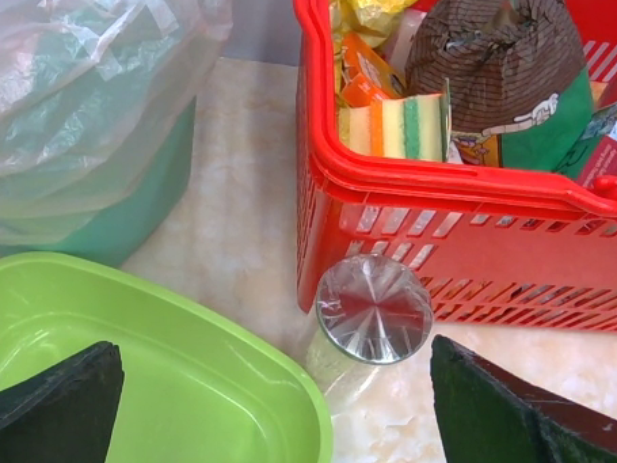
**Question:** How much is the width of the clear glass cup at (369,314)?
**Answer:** That'd be about 61 mm.

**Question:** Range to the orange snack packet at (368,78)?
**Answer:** Roughly 416 mm.

